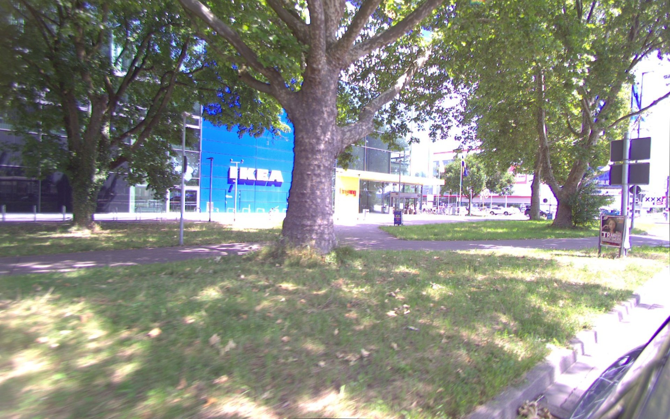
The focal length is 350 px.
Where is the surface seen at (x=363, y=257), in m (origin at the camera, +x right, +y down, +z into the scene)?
(0.74, 1.11, 7.67)

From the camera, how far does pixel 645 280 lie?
6409mm

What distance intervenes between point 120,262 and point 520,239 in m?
14.9

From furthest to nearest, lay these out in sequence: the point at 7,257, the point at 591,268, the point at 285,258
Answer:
the point at 7,257 → the point at 591,268 → the point at 285,258

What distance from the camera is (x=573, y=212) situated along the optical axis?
748 inches

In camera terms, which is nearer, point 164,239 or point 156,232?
point 164,239

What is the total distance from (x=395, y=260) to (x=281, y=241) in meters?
2.54

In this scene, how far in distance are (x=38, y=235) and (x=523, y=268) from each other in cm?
1771

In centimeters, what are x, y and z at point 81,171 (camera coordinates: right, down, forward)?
(-1129, -150, 1574)

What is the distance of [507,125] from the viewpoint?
20621mm

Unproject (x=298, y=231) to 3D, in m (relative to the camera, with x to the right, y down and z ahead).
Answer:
(-0.69, 0.53, 7.40)

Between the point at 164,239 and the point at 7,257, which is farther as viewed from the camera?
the point at 164,239

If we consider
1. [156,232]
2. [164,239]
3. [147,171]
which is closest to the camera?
[164,239]

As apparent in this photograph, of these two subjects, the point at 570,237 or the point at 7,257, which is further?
the point at 570,237

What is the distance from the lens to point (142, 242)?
12.3 m

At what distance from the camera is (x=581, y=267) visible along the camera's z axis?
7.51 m

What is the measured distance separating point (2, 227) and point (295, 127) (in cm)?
1672

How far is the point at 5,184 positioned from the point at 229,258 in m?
24.1

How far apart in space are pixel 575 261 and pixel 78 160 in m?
19.0

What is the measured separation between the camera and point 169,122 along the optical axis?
17.0 m

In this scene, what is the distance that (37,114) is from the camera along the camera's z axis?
1719 cm

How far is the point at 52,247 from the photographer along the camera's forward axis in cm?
1104

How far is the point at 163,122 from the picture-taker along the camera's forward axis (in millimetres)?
19585
